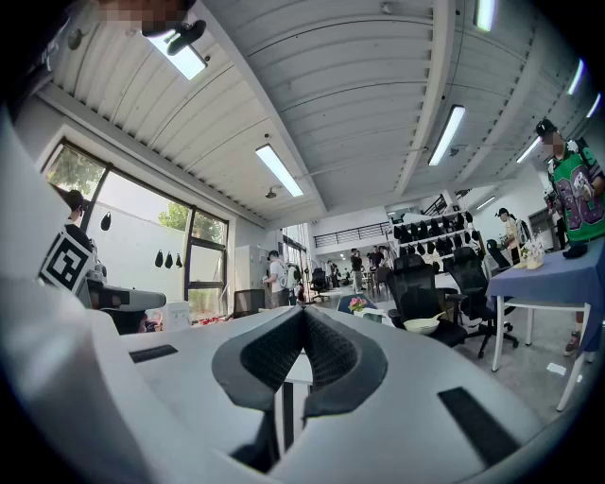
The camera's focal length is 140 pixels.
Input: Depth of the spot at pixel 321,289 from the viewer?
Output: I'd estimate 481.5 centimetres.
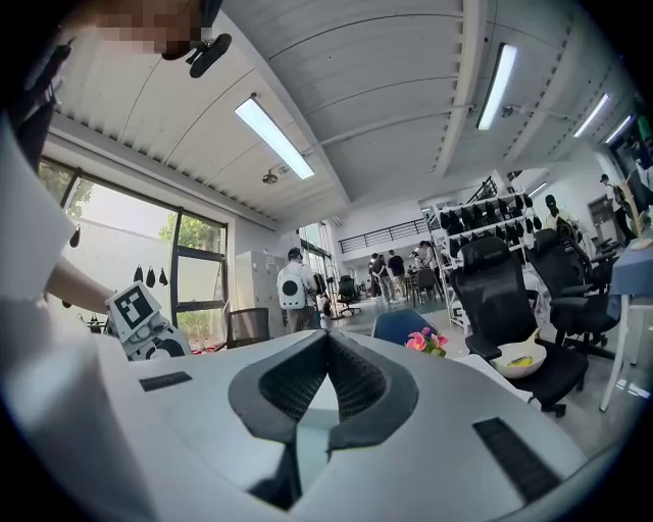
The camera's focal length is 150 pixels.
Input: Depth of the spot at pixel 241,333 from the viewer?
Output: I'd estimate 146.6 centimetres.
